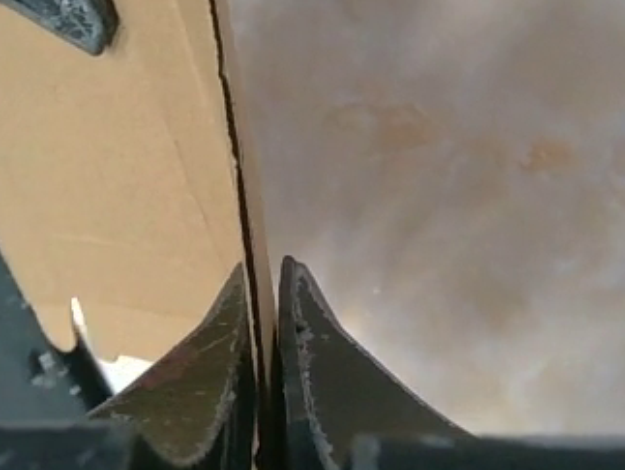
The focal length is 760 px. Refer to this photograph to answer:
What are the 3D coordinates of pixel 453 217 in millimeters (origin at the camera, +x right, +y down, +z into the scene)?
(45, -6, 242)

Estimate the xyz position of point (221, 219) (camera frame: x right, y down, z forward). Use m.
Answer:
(-0.024, -0.004, 0.202)

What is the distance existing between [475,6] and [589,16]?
34 millimetres

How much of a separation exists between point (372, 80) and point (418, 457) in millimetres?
224

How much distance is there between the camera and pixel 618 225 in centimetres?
21.6

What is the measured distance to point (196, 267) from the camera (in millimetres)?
214

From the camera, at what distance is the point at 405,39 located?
0.241 m

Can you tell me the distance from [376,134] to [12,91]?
4.54 inches

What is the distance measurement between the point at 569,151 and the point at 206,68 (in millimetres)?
108

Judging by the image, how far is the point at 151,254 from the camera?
0.224m

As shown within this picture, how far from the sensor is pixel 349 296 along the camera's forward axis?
0.874 ft

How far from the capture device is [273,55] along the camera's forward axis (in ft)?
0.879

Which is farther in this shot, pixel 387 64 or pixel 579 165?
pixel 387 64

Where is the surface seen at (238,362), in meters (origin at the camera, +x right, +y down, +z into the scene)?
(-0.009, 0.016, 0.096)

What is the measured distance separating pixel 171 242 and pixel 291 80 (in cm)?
8.3

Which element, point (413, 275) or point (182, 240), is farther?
point (413, 275)

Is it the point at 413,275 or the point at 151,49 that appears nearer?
the point at 151,49

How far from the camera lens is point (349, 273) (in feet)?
0.869

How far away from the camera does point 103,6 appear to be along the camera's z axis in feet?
0.596

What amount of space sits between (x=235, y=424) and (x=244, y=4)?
0.221 meters

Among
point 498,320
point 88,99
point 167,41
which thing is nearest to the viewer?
point 167,41

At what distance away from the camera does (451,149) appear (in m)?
0.239

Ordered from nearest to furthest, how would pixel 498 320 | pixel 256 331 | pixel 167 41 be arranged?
pixel 256 331 → pixel 167 41 → pixel 498 320
